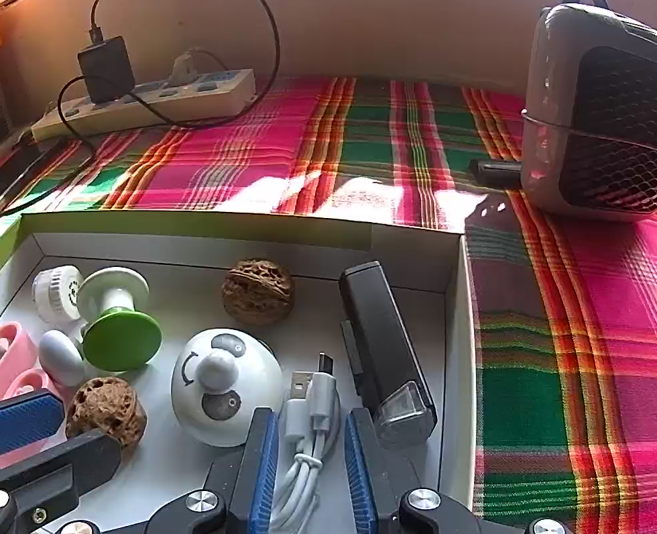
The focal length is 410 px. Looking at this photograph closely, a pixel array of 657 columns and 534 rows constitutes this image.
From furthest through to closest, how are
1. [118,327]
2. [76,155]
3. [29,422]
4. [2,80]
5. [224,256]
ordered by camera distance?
1. [2,80]
2. [76,155]
3. [224,256]
4. [118,327]
5. [29,422]

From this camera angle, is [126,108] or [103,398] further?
[126,108]

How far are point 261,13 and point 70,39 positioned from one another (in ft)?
0.860

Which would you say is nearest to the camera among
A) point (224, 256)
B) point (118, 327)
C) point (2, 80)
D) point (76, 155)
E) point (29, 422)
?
point (29, 422)

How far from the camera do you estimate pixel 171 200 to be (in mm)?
251

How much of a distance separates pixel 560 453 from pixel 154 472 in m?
0.152

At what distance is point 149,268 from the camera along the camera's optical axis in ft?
0.660

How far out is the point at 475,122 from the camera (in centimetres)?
33.7

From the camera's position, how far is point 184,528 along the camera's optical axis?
63 millimetres

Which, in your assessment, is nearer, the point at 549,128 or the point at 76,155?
the point at 549,128

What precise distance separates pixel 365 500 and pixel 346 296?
0.277 ft

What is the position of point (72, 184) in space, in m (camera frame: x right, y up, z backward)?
(-0.209, 0.075, -0.289)

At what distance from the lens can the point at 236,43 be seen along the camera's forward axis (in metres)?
0.416

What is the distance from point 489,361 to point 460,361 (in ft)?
0.118

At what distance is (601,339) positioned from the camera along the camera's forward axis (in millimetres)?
163

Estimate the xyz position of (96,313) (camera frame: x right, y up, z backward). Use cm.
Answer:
(-9.7, -1.7, -15.2)

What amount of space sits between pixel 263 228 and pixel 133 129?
0.277m

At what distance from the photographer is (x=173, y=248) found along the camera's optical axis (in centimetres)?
19.3

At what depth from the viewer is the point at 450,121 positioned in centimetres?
33.5

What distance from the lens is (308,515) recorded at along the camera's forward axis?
114 mm

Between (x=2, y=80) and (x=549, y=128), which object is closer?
(x=549, y=128)

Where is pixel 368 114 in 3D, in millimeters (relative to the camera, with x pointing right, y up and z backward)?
(36, 135, -345)

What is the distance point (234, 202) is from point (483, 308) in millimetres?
154
